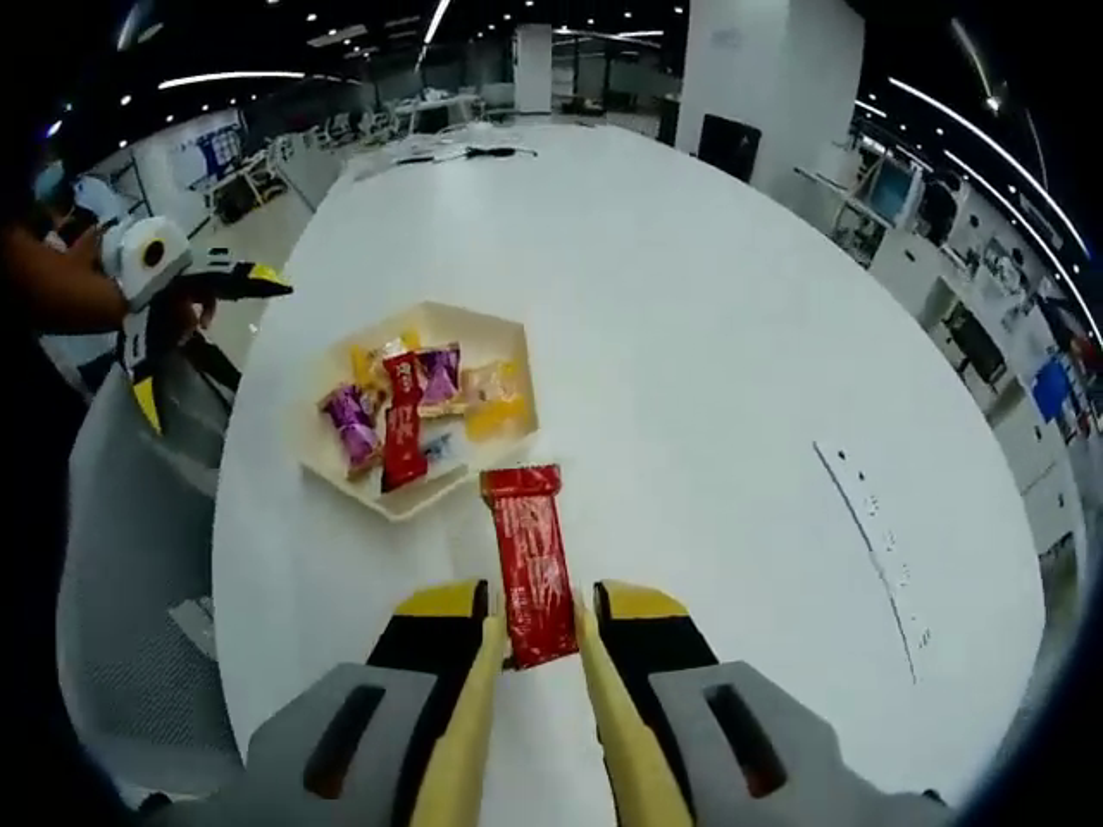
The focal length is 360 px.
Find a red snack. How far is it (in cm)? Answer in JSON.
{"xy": [519, 495], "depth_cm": 15.5}
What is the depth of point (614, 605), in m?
0.088
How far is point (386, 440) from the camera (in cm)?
25.9
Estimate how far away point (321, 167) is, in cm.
77.2
